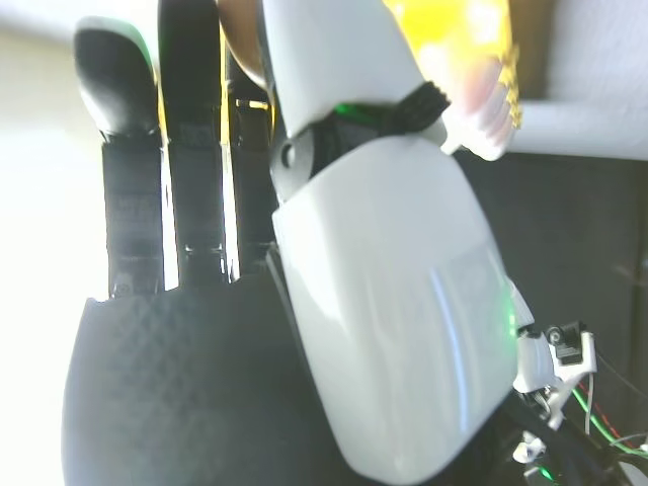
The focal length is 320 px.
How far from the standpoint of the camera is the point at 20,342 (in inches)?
11.03

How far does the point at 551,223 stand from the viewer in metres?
0.657

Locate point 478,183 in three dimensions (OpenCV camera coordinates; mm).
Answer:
(319, -145, 672)

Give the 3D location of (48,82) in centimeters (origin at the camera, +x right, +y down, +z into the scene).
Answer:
(-26.1, -15.9, 28.5)

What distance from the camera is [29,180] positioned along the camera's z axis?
0.282 metres

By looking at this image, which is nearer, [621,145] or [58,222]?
[58,222]

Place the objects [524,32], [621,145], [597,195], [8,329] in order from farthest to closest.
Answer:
[597,195], [621,145], [8,329], [524,32]

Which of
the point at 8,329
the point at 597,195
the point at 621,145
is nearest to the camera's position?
the point at 8,329

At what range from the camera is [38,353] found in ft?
0.949

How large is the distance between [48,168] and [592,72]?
45.9 centimetres

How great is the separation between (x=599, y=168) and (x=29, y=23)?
2.822ft

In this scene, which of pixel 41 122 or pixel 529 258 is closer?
pixel 41 122

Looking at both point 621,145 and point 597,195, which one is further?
point 597,195

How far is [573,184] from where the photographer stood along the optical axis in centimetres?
62.6

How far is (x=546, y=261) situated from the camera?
2.225 ft

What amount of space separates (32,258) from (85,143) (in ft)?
0.400

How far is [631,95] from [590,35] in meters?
0.126

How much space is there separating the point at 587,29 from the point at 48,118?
0.421 meters

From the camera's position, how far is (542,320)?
2.349 feet

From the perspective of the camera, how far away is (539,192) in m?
0.646

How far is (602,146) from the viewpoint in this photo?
464 millimetres

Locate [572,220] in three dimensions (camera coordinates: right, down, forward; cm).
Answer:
(50.8, -6.6, 64.6)

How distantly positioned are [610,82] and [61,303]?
50.7cm
